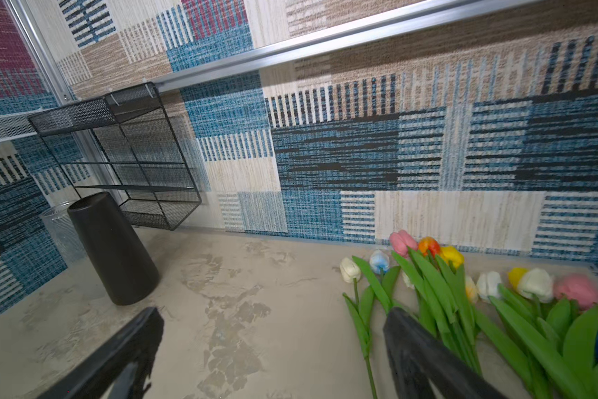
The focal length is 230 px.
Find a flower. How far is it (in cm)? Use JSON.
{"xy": [536, 284], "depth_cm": 30.3}
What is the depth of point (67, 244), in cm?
47.9
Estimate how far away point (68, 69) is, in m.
0.657
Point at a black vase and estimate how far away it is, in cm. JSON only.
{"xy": [114, 248], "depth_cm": 44.8}
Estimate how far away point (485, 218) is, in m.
0.424
